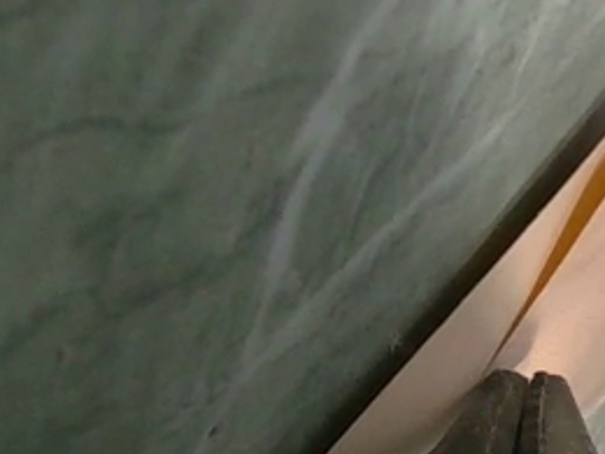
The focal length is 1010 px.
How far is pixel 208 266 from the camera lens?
0.063 m

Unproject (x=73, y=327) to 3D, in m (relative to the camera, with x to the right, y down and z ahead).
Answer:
(-0.011, 0.005, 0.057)

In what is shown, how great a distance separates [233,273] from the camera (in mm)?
66

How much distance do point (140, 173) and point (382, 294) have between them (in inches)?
1.58

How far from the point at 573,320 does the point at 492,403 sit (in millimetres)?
34

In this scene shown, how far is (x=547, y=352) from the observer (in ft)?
0.496

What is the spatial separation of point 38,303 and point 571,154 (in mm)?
67

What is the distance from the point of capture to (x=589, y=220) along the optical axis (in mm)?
114

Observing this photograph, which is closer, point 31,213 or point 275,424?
point 31,213

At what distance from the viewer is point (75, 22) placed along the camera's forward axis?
43 mm

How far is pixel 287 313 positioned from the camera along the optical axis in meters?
0.076

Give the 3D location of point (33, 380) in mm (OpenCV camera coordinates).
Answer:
(-13, 8, 57)

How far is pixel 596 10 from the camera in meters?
0.083

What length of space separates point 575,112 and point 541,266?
2.5 centimetres

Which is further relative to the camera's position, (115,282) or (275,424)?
(275,424)

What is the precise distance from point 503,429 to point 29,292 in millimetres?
73

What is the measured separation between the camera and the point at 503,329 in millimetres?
119

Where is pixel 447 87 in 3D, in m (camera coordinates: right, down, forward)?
(0.010, -0.010, 0.072)

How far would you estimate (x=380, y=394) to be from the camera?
0.099 m
